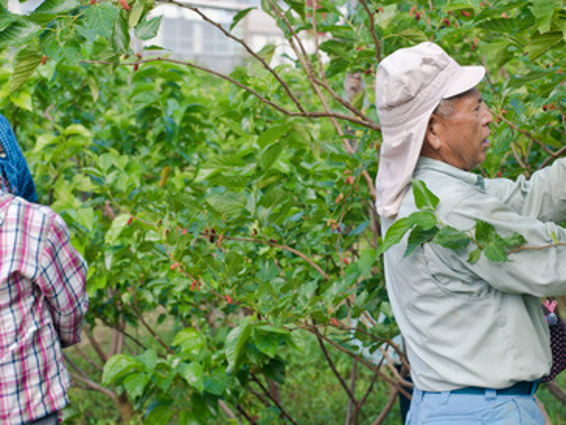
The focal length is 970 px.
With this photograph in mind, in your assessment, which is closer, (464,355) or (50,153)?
(464,355)

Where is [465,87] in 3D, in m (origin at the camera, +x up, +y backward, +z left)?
(0.28, -2.14, -0.41)

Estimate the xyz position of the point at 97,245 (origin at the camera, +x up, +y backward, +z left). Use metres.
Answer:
(-0.13, -3.97, 0.75)

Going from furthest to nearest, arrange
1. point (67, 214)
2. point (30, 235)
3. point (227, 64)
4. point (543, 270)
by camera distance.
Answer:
point (227, 64) → point (67, 214) → point (30, 235) → point (543, 270)

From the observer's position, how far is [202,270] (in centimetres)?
287

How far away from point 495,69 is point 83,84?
235cm

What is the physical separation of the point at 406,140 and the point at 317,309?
29.1 inches

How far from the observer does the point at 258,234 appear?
287 centimetres

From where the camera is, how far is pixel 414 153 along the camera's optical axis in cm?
216

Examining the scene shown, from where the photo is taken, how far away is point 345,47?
9.62ft

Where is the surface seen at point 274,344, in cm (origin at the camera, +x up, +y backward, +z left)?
(-39, -288, 2)

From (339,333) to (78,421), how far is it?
2386 millimetres

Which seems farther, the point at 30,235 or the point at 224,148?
the point at 224,148

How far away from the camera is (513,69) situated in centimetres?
557

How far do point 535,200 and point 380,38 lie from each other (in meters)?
0.86

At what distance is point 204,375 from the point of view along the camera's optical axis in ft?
9.71

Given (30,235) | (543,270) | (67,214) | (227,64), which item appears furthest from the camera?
(227,64)

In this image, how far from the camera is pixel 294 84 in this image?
6.30 meters

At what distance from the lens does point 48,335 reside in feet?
9.61

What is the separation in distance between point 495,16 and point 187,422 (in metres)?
1.61

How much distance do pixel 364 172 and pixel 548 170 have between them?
2.40ft

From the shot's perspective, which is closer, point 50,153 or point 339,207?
point 339,207

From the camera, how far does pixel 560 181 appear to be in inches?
88.3
